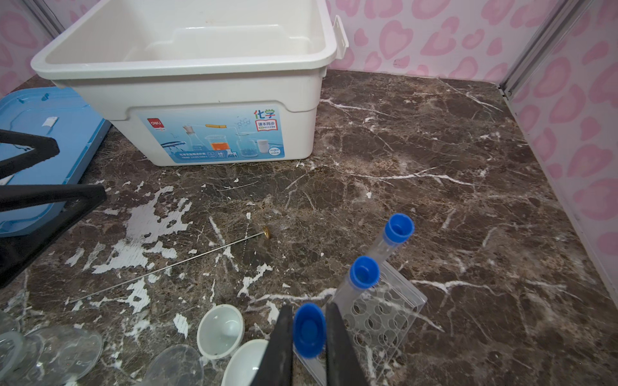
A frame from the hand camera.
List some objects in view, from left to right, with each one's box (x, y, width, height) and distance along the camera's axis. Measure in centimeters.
1. white plastic storage box: [32, 0, 316, 166], 23.9 cm
2. clear glass flask: [183, 125, 25, 27], 32.2 cm
3. blue plastic lid: [349, 256, 31, 34], 12.6 cm
4. blue plastic lid: [384, 213, 31, 31], 13.7 cm

